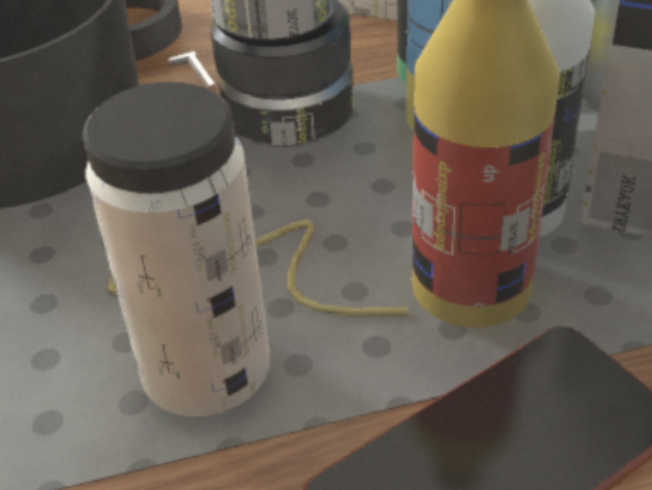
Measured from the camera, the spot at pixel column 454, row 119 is 38.7 centimeters away.
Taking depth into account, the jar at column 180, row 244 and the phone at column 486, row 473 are 15.8 centimeters apart.
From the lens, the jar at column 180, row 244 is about 35.7 centimeters away.
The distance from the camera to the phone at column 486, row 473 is 39.4 centimeters.
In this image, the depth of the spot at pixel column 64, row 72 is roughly 51.6 centimeters.
